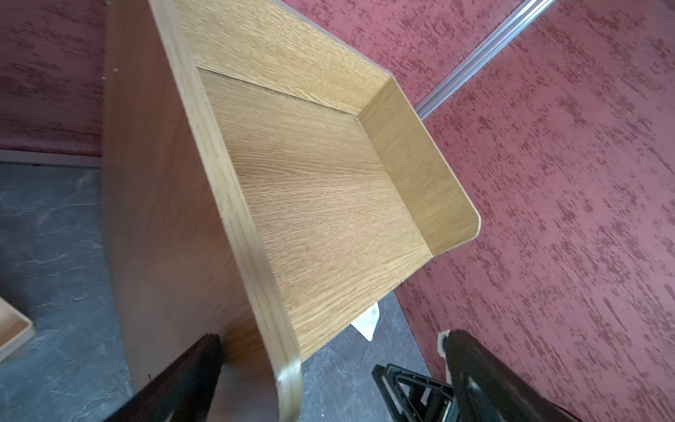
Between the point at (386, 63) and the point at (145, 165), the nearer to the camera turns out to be the point at (145, 165).
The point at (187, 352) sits 8 cm from the camera.
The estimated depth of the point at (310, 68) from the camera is 28 cm.
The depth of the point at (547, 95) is 56 cm.
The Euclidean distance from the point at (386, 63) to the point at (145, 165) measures 54 cm.
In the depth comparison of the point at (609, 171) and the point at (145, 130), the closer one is the point at (145, 130).
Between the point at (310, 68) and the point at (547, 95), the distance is 60 cm.
